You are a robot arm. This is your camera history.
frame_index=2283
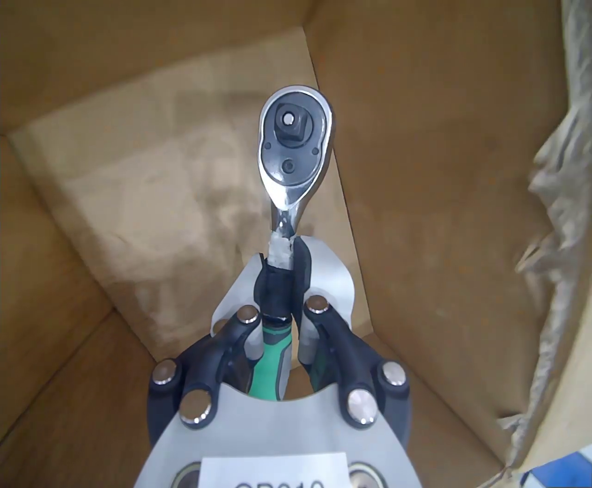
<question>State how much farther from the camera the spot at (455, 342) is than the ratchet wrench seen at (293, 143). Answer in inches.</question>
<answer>The spot at (455, 342) sits deeper in the scene than the ratchet wrench seen at (293, 143), by 1.5 inches.</answer>
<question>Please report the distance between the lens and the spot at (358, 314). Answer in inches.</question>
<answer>From where the picture was taken, the spot at (358, 314) is about 9.6 inches away.</answer>
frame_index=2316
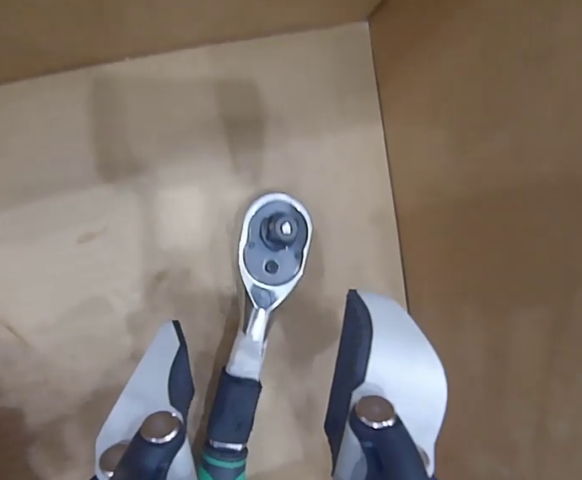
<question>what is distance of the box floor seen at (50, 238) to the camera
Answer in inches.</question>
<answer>The box floor seen at (50, 238) sits 6.6 inches from the camera.</answer>
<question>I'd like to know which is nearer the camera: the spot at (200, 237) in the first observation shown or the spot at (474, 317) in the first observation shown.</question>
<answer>Between the spot at (200, 237) in the first observation shown and the spot at (474, 317) in the first observation shown, the lens is nearest to the spot at (474, 317) in the first observation shown.</answer>
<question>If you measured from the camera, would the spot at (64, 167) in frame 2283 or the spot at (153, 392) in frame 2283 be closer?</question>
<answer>Between the spot at (64, 167) in frame 2283 and the spot at (153, 392) in frame 2283, the one closer to the camera is the spot at (153, 392) in frame 2283.</answer>
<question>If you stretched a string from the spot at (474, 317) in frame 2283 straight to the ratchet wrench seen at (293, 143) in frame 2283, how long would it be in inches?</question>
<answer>Straight-line distance, the spot at (474, 317) in frame 2283 to the ratchet wrench seen at (293, 143) in frame 2283: 5.1 inches.</answer>
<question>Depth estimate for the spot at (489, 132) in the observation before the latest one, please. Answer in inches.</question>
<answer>The estimated depth of the spot at (489, 132) in the observation before the latest one from the camera is 3.1 inches.</answer>
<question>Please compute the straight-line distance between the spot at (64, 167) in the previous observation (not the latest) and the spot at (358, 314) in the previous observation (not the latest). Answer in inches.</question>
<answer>Going straight from the spot at (64, 167) in the previous observation (not the latest) to the spot at (358, 314) in the previous observation (not the latest) covers 11.2 inches.</answer>
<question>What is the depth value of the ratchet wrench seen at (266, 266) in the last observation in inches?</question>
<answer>The distance between the lens and the ratchet wrench seen at (266, 266) in the last observation is 6.9 inches.</answer>
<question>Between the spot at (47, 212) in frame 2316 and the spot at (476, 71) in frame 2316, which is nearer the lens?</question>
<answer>Looking at the spot at (476, 71) in frame 2316 and the spot at (47, 212) in frame 2316, the camera sits closer to the spot at (476, 71) in frame 2316.</answer>
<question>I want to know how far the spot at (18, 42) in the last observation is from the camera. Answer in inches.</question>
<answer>The camera is separated from the spot at (18, 42) in the last observation by 5.3 inches.</answer>
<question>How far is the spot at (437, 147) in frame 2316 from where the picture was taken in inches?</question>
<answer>As far as I can tell, the spot at (437, 147) in frame 2316 is 6.7 inches from the camera.</answer>
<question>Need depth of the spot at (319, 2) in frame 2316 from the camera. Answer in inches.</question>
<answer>The spot at (319, 2) in frame 2316 appears at a camera distance of 6.6 inches.</answer>
